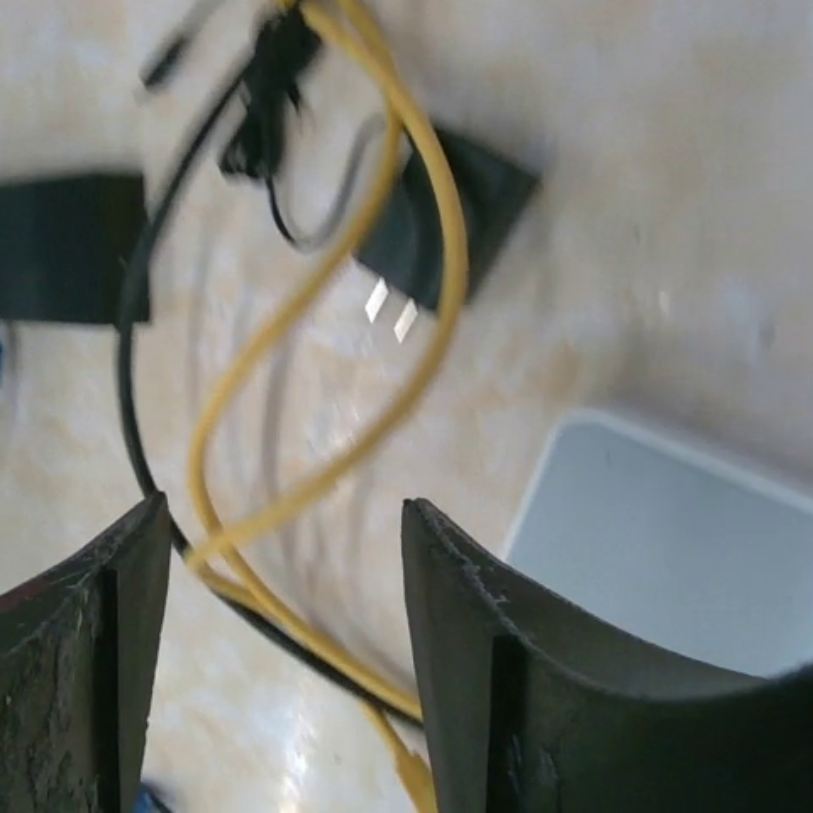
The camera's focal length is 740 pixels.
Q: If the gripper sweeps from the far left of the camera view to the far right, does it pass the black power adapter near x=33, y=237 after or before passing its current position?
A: before
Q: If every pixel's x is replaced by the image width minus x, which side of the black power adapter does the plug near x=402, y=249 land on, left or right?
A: left
